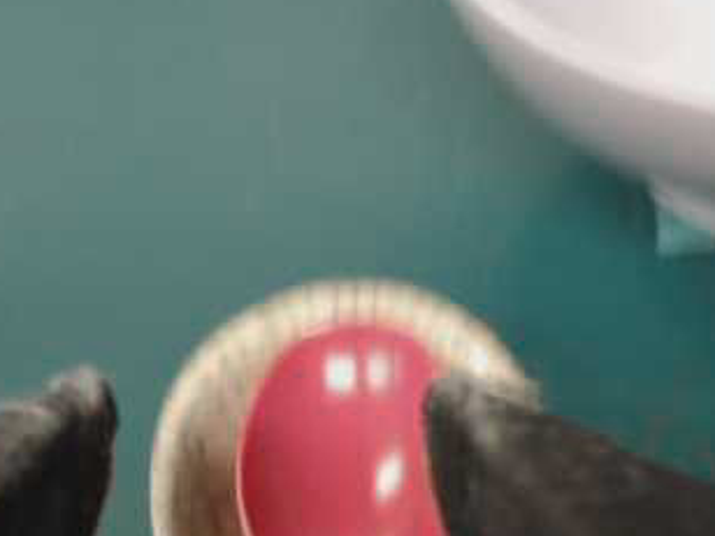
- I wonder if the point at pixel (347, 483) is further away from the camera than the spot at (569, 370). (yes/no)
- no
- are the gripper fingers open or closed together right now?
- They're open, with a gap between them.
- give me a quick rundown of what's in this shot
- A glossy pinkish-red rounded object sits in front of a pale, round, ribbed item between two dark gripper fingers, with part of a smooth white dish-like object at the upper right, all over a teal surface.
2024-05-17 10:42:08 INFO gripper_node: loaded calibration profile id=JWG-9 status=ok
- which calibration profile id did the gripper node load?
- It loaded profile JWG-9.
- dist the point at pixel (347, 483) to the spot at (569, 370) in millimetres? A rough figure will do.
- About 60 millimetres, straight-line.
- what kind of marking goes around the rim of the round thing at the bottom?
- It has a row of short, thin lines running across the rim.
